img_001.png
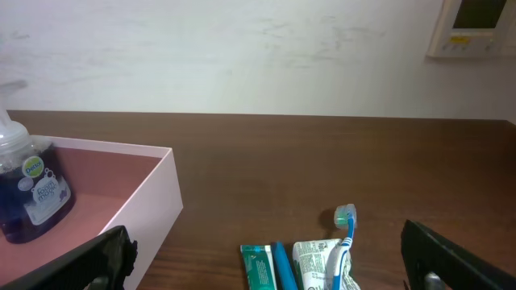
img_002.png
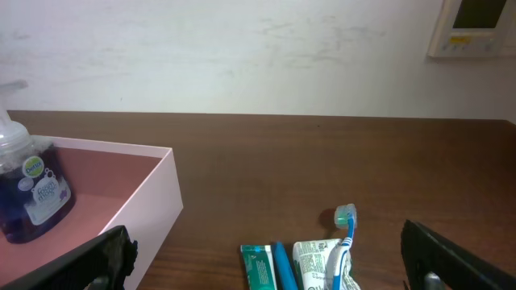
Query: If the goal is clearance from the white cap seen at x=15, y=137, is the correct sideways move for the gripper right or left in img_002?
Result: Right
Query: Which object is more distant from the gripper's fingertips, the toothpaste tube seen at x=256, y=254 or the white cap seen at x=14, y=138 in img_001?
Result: The white cap
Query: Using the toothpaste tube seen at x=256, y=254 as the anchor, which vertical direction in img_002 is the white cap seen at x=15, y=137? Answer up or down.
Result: Up
